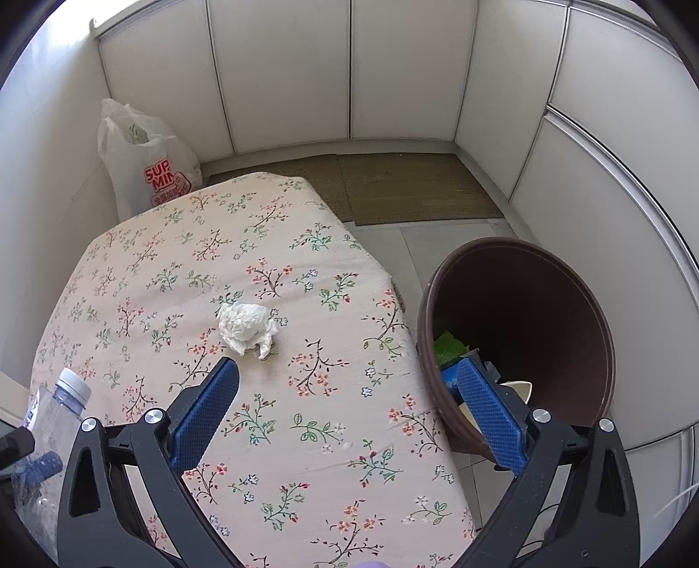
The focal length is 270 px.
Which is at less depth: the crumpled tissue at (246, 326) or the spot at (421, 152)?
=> The crumpled tissue at (246, 326).
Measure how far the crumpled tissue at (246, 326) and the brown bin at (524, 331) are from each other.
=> 40.0 cm.
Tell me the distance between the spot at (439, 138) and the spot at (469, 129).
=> 14.0 cm.
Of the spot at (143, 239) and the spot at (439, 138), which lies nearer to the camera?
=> The spot at (143, 239).
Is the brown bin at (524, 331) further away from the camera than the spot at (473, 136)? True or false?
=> False.
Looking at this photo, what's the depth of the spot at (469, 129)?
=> 77.0 cm.
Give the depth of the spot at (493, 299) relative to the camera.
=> 35.8 cm.
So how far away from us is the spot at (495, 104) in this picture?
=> 58.7 cm.
